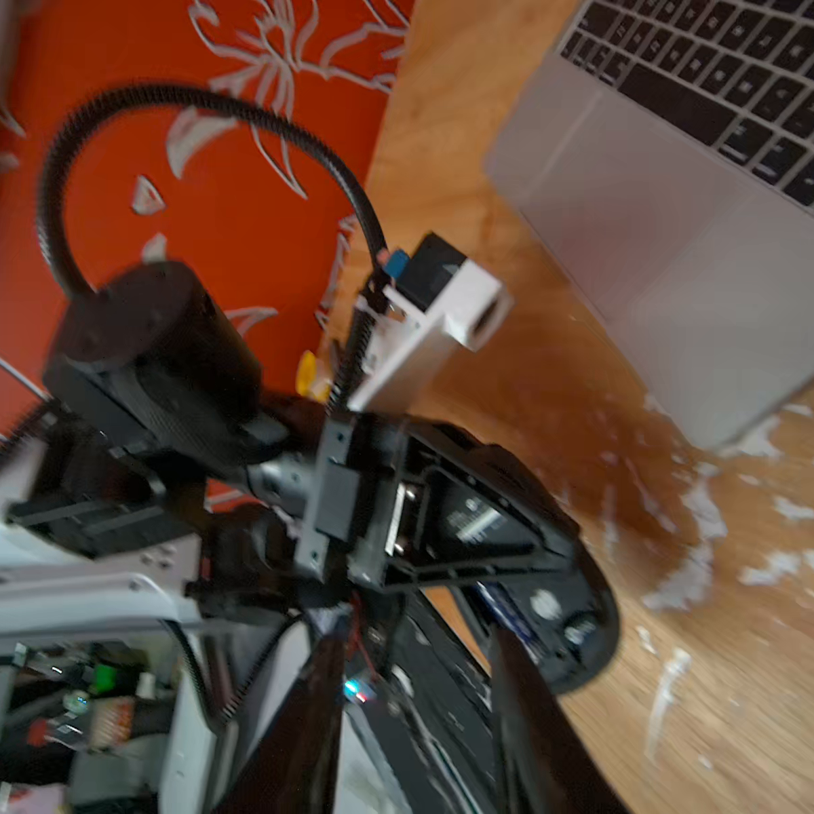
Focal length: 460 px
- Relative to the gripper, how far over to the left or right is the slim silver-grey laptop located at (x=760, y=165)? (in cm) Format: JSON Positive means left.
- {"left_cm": -16}
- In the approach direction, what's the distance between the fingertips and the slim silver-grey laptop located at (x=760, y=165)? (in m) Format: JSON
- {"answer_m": 0.17}
